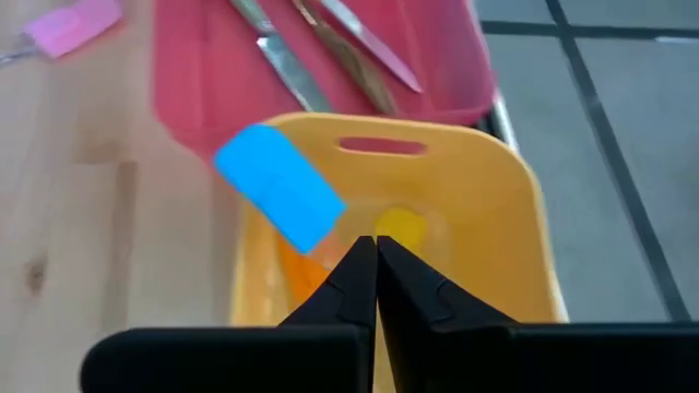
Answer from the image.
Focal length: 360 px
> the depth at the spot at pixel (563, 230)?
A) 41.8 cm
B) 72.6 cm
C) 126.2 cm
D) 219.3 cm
C) 126.2 cm
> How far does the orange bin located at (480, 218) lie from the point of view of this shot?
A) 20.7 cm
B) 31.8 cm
A) 20.7 cm
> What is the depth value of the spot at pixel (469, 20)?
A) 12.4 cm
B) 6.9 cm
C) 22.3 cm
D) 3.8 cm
C) 22.3 cm
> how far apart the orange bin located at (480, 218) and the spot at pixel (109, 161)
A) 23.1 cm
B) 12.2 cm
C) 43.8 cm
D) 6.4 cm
A) 23.1 cm
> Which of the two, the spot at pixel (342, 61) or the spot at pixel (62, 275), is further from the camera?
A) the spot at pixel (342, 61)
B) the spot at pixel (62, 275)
A) the spot at pixel (342, 61)
